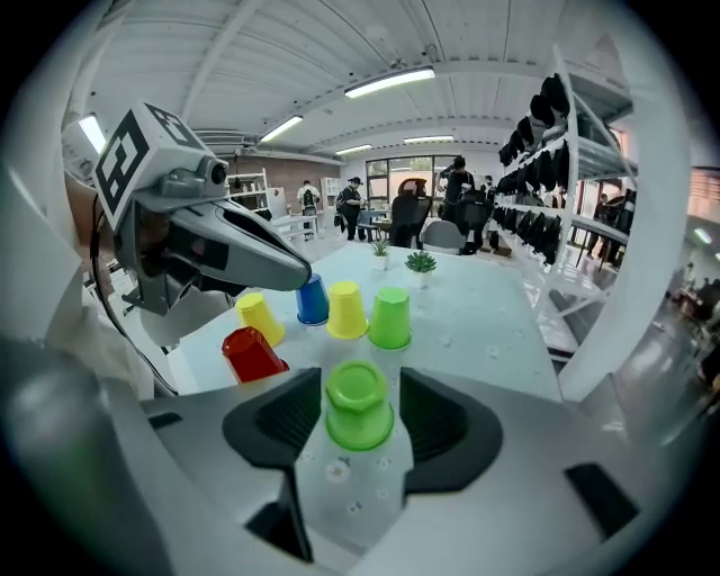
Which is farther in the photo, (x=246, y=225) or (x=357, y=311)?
(x=357, y=311)

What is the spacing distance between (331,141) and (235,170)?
264.7 cm

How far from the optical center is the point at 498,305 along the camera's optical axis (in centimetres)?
31.4

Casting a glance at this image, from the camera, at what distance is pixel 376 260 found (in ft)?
1.620

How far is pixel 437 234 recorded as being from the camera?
1587 mm

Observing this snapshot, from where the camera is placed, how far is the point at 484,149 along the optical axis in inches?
129.86

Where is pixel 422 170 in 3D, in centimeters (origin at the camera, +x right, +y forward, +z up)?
(192.9, 448.1, 354.1)

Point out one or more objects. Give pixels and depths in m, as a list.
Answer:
- table (484, 316): 0.288 m
- blue cup (312, 299): 0.286 m
- red cup (250, 354): 0.152 m

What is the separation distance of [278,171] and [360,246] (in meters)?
4.828

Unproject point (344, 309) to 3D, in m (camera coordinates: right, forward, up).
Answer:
(-0.023, 0.250, -0.038)

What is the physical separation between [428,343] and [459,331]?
6.9 cm

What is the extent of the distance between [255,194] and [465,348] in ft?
15.388

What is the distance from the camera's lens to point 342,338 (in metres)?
0.265

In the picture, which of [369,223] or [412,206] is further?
[369,223]

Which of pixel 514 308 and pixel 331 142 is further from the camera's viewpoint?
pixel 331 142

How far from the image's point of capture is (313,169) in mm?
4697

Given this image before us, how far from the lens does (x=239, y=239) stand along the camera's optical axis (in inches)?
3.73

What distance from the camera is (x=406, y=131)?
10.182 feet
